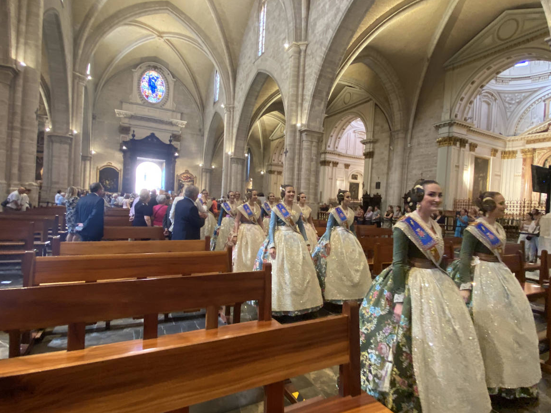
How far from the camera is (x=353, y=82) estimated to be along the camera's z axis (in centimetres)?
1847

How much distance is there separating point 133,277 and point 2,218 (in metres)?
4.93

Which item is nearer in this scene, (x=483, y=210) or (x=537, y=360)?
(x=537, y=360)

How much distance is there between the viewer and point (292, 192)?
4.31 meters

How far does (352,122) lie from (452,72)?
10.8 meters

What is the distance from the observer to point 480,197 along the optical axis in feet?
9.08

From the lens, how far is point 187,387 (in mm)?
1132

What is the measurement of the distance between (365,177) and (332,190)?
480 centimetres

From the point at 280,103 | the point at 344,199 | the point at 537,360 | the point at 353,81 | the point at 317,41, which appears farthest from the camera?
the point at 280,103

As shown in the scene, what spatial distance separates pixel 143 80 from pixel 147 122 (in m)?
3.46

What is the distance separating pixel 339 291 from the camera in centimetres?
448

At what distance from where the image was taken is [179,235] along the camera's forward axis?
514 centimetres

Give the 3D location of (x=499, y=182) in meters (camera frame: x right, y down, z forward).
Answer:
(12.98, -1.41, 17.95)

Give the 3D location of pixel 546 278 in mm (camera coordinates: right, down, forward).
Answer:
(3175, 843, 3590)

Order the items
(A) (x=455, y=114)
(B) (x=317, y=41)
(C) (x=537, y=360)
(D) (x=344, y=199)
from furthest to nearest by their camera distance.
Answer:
(A) (x=455, y=114) > (B) (x=317, y=41) > (D) (x=344, y=199) > (C) (x=537, y=360)

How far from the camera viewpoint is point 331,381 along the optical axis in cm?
266

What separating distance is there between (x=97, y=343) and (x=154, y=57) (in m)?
27.7

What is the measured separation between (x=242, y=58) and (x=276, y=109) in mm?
5405

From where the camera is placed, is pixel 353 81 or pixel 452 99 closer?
pixel 452 99

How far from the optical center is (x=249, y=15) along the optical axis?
63.0ft

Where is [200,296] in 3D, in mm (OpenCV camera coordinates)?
(-481, 583, 2122)

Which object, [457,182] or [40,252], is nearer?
[40,252]

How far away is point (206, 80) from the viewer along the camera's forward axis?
27.1 m
